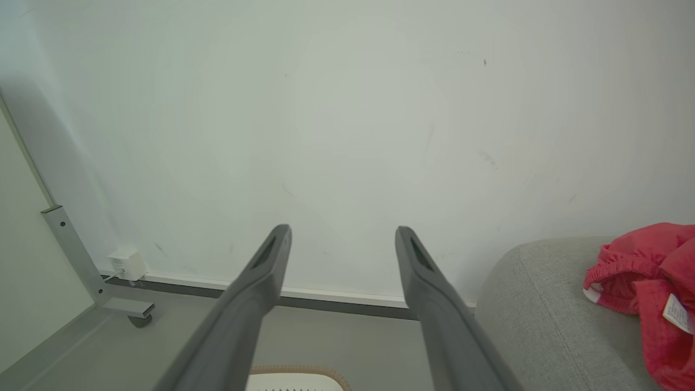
So which is further, the seat at (548, 309) or the spot at (400, 121)? The spot at (400, 121).
Does the spot at (287, 46) or the spot at (166, 84) sit farther from the camera? The spot at (166, 84).
At what distance from the camera does the spot at (573, 296) appear in inches? ~11.5 in.
